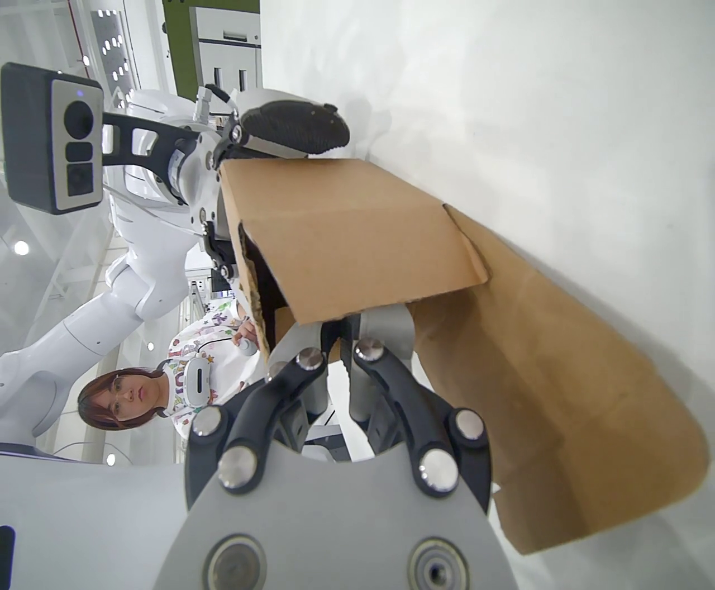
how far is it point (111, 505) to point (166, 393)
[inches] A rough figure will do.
24
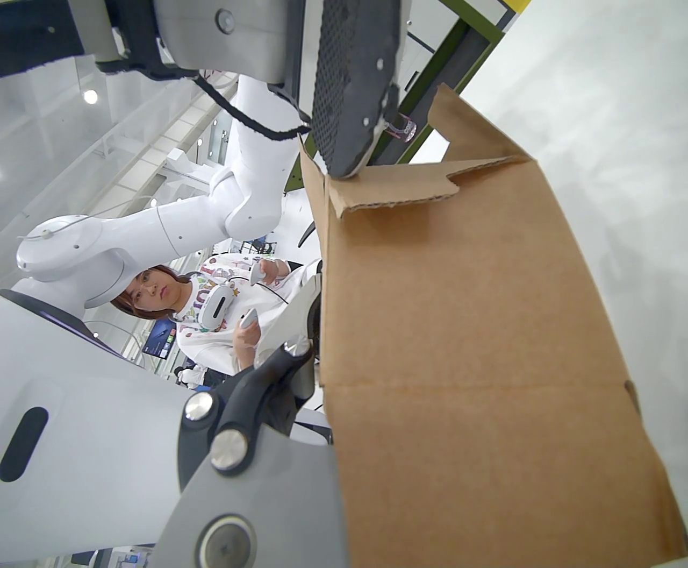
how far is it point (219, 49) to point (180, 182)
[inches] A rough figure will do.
248
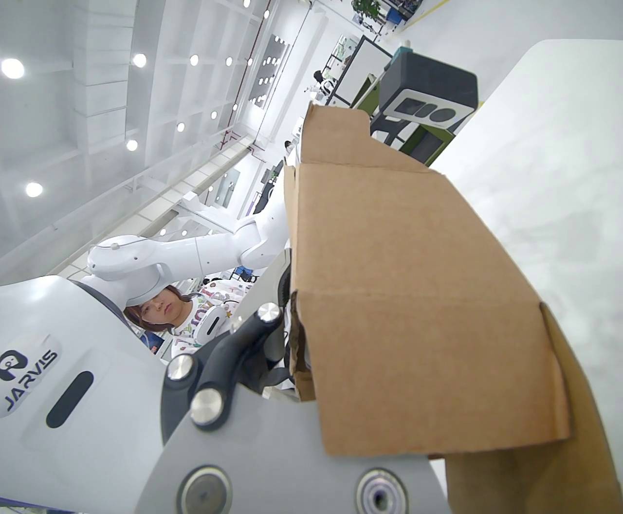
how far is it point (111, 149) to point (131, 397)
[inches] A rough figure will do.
212
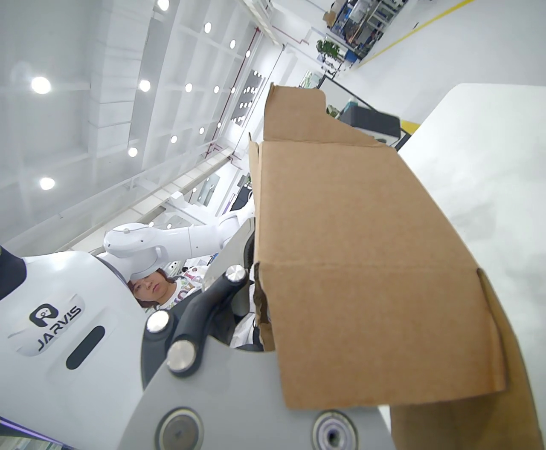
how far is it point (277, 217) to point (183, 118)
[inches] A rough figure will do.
260
